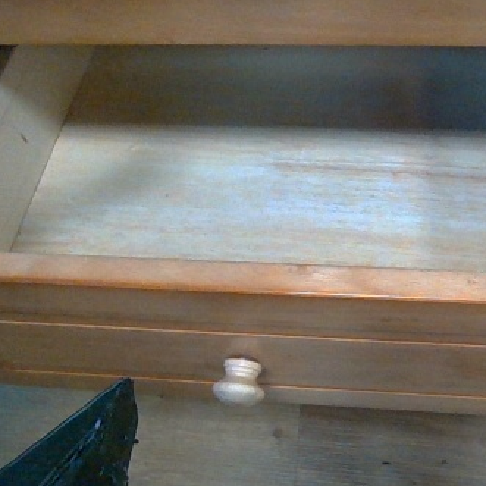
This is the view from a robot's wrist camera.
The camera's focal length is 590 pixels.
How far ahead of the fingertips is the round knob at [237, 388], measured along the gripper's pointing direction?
Around 126mm to go.
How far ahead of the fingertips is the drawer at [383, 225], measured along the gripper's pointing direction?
Around 247mm to go.
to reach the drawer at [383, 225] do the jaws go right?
yes
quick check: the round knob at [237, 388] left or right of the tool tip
Left.
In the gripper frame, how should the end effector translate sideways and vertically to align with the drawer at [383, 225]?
Go 32mm to the right and 90mm down.
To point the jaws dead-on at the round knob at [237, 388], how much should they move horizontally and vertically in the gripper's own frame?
It's 45mm to the left and 113mm down.
